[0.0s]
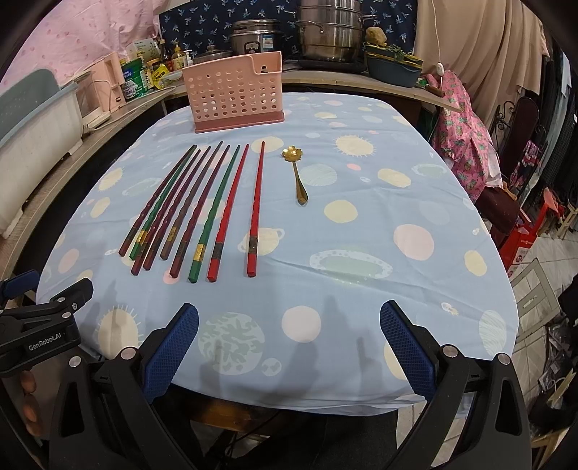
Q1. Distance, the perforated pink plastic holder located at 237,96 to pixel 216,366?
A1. Roughly 41.4cm

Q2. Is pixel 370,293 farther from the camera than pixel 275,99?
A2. Nope

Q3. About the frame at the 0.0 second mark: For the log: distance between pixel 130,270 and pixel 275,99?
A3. Roughly 37.3cm

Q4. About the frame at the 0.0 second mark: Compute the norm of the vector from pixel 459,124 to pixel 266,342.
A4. Roughly 103.4cm

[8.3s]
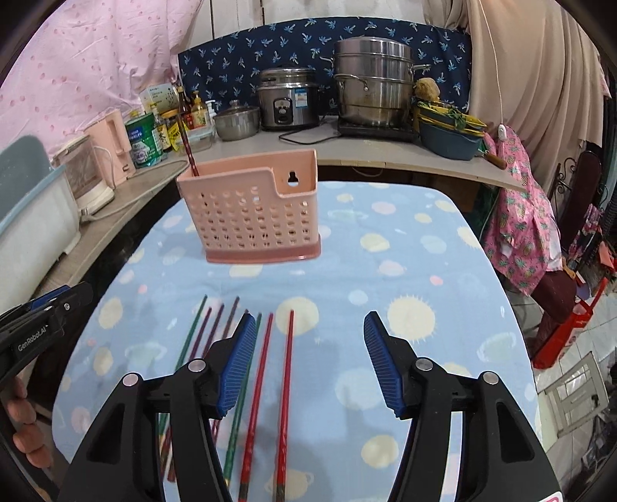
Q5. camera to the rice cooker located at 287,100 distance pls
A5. Roughly 72.3cm

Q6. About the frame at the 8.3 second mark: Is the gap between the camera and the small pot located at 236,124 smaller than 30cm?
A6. Nope

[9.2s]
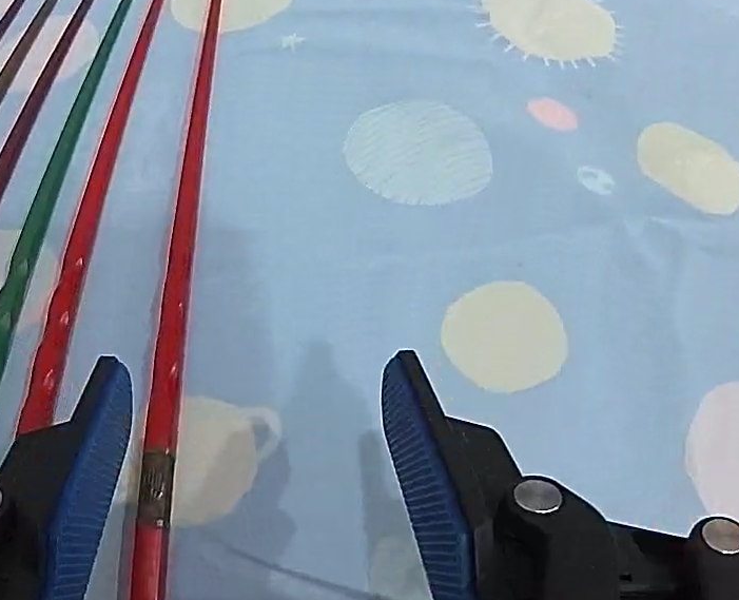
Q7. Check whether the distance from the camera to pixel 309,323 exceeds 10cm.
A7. Yep

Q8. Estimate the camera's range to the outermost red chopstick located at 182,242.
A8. Roughly 18.4cm

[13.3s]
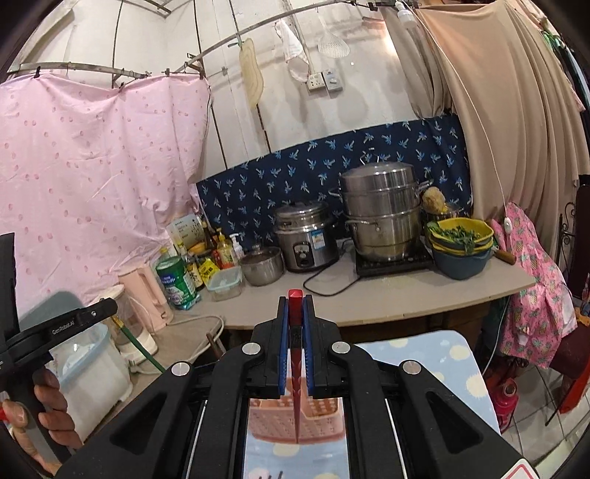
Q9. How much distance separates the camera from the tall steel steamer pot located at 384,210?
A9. Roughly 67.4cm

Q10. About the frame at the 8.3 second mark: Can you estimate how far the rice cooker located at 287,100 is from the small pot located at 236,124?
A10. Roughly 20.6cm

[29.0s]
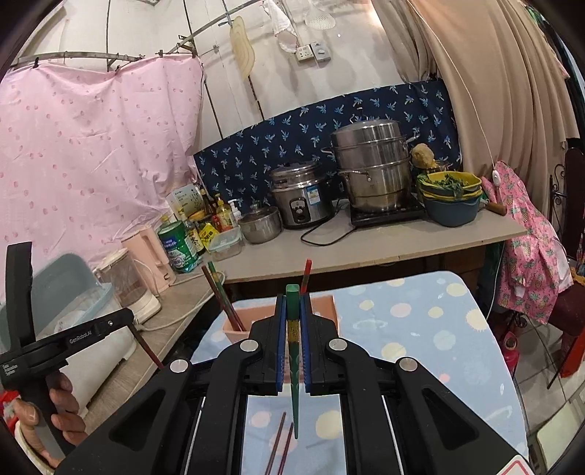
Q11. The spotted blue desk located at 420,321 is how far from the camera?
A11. Roughly 39.2cm

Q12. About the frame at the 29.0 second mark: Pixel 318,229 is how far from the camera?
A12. Roughly 91.5cm

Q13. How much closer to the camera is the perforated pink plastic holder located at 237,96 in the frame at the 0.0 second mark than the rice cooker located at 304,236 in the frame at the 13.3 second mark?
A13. 53.0cm

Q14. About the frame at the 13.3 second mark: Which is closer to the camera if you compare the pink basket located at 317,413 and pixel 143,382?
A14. The pink basket located at 317,413

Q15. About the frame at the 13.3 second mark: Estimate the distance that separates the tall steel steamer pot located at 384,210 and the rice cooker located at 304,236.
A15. Roughly 32.1cm

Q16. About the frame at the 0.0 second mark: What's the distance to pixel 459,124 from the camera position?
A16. Roughly 63.4cm

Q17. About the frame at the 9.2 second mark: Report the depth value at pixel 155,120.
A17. Roughly 21.0cm

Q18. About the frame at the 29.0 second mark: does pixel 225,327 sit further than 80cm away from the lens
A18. Nope

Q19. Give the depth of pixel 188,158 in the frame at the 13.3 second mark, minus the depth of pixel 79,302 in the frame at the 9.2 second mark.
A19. 91.3cm

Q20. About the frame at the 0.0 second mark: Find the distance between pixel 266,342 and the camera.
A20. Roughly 15.3cm

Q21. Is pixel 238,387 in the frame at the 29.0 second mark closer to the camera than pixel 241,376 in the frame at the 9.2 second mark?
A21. Yep

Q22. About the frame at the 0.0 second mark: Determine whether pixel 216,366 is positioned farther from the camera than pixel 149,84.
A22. Nope

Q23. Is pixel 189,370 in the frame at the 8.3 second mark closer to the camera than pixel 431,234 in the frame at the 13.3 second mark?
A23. Yep

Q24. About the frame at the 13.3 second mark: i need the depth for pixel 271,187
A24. Roughly 112.4cm

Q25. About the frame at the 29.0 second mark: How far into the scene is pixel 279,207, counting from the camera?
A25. Roughly 96.4cm

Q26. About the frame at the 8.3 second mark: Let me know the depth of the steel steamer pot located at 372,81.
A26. Roughly 56.5cm

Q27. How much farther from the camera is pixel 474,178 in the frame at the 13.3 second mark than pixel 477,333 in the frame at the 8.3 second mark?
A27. 50.8cm

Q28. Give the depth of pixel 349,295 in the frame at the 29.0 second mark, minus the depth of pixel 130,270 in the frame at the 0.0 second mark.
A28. 36.0cm

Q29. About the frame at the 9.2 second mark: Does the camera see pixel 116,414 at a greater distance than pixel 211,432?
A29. Nope

